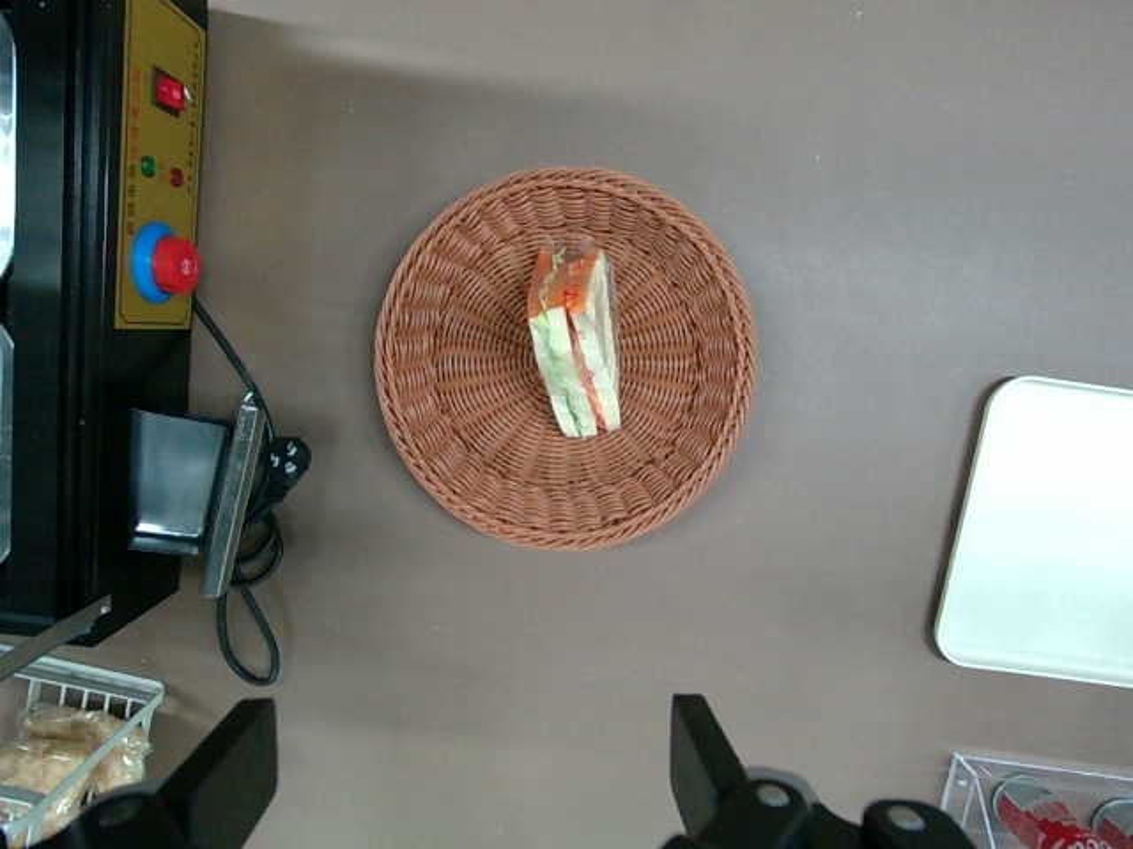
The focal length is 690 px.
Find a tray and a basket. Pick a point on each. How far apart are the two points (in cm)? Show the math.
Tray: at (1047, 529), depth ≈ 59.6 cm
Basket: at (443, 354), depth ≈ 55.9 cm
Gap across the image ≈ 54.1 cm
Depth gap = 59.6 - 55.9 = 3.7 cm
Distance = sqrt(gap across the image^2 + depth gap^2) = sqrt(54.1^2 + 3.7^2) = 54.2 cm
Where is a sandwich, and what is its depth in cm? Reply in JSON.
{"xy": [574, 342], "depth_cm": 45.7}
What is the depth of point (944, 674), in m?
0.62
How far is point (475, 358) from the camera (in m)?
0.56
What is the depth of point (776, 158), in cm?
55.3
